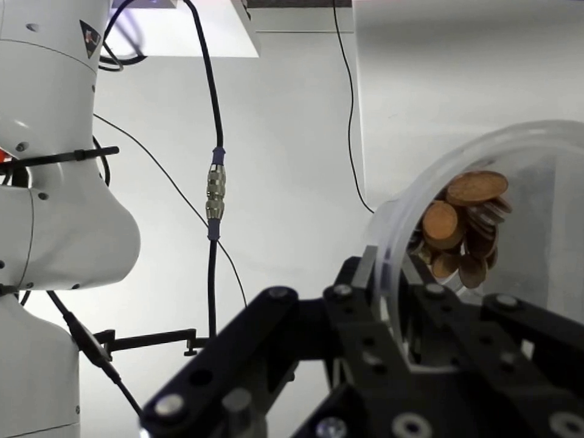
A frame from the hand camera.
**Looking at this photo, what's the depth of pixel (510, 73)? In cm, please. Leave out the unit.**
39.6

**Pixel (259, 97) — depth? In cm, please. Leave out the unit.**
197.3

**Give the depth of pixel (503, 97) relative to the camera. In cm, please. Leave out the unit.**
45.4

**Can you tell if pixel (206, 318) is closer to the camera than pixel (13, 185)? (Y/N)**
N

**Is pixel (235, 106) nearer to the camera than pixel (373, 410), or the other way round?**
pixel (373, 410)

